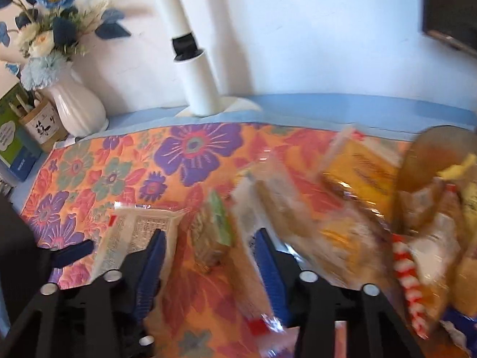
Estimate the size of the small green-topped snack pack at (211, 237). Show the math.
True size ≈ 5.5 cm
Edges: (203, 201), (218, 262)
Size in the image = √((218 − 203)² + (262 − 201)²) = 63 px
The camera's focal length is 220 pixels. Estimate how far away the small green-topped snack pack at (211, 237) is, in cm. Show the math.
Depth = focal length × true size ÷ size in the image = 220 × 5.5 ÷ 63 = 19.2 cm
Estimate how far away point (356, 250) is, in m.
0.14
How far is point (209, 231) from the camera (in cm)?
17.9
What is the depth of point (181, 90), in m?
0.39
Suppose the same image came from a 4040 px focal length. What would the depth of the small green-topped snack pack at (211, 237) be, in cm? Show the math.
Depth = focal length × true size ÷ size in the image = 4040 × 5.5 ÷ 63 = 352.7 cm
